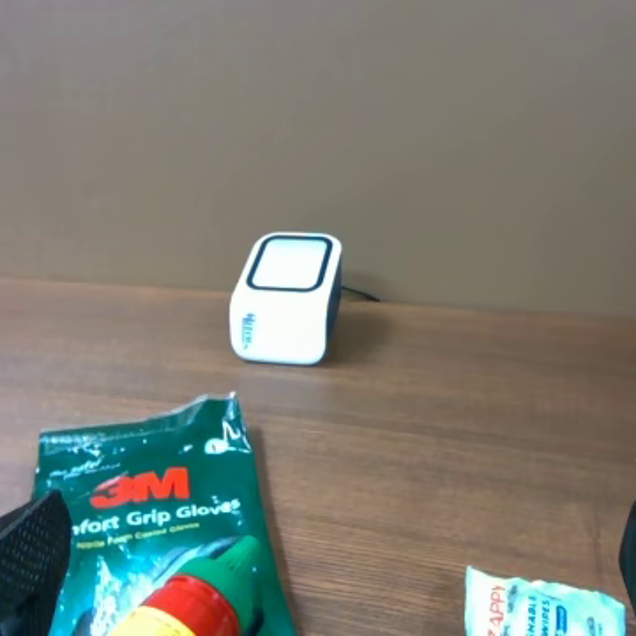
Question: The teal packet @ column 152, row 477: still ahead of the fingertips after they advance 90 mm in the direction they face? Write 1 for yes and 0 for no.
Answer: 1

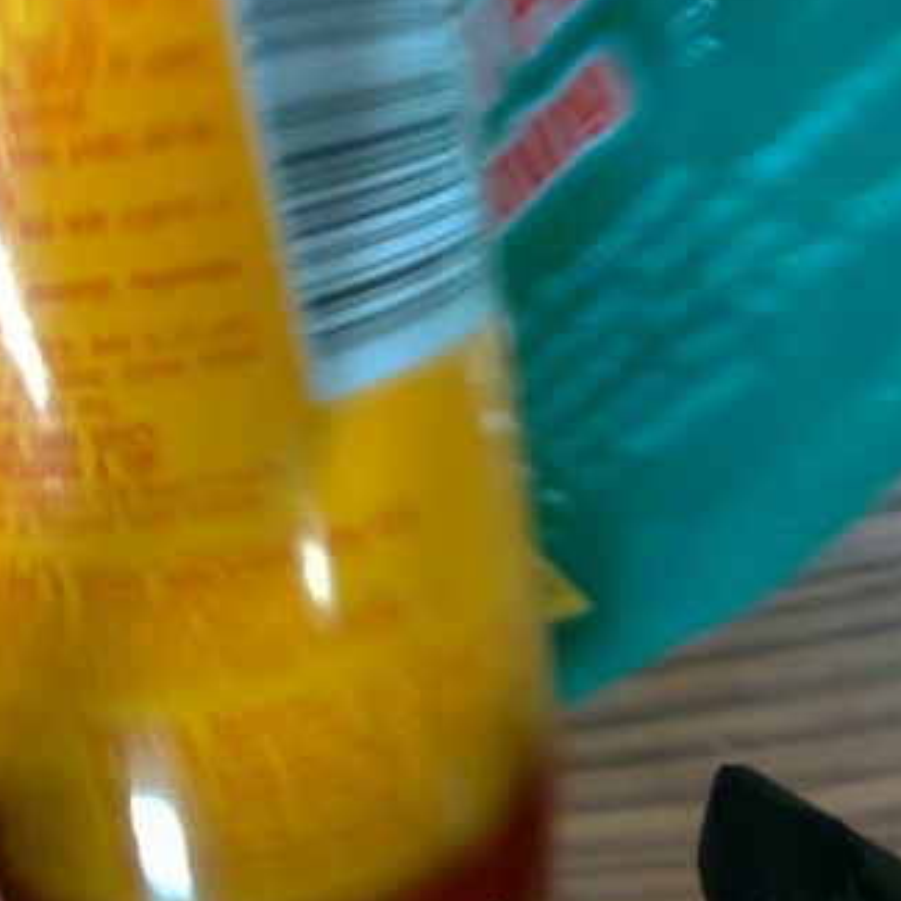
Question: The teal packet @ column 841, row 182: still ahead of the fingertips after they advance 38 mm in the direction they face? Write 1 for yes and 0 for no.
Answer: 0

